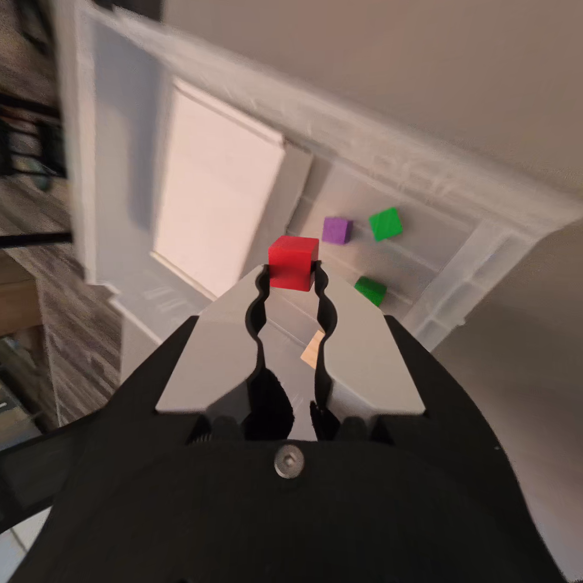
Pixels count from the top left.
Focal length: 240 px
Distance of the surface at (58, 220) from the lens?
1912 millimetres
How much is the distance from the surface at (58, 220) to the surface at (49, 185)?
255 millimetres
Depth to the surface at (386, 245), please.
208 millimetres
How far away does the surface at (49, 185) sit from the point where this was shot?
1798 millimetres
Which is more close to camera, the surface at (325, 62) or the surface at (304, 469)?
the surface at (304, 469)
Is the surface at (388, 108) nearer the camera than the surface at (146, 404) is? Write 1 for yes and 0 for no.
0
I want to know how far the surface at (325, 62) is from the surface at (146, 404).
250 millimetres
